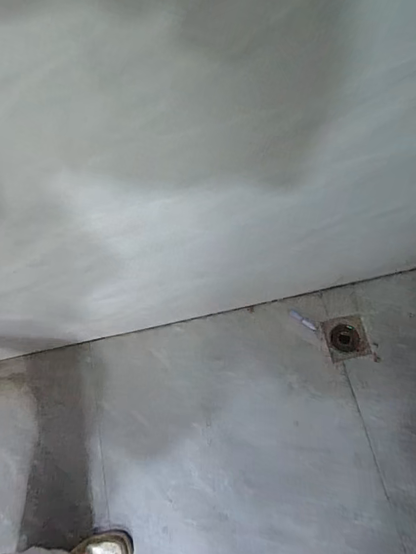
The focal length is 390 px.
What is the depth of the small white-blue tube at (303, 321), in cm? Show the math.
Endpoints: (289, 312), (316, 330)
True size ≈ 8.1 cm
Apparent size = √((316 - 289)² + (330 - 312)²) = 32 px
Distance from the camera = focal length × true size / apparent size = 390 × 8.1 / 32 = 98.7 cm
